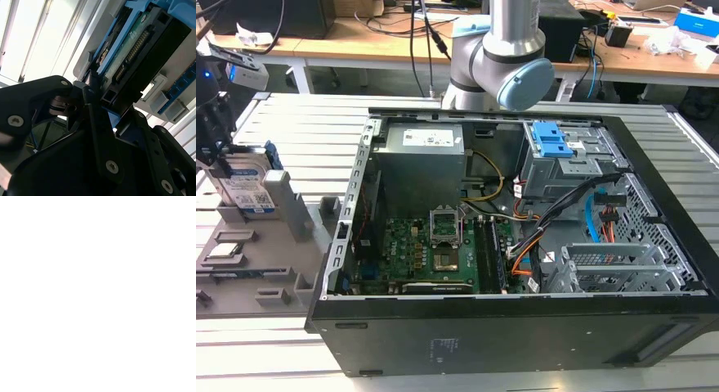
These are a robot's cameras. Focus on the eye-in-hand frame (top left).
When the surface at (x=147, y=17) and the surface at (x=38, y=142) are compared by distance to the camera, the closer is the surface at (x=147, y=17).
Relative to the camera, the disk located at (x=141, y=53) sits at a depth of 9.7 centimetres.
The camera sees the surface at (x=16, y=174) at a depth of 5.4 centimetres.
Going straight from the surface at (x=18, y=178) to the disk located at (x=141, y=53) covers 8.6 centimetres.
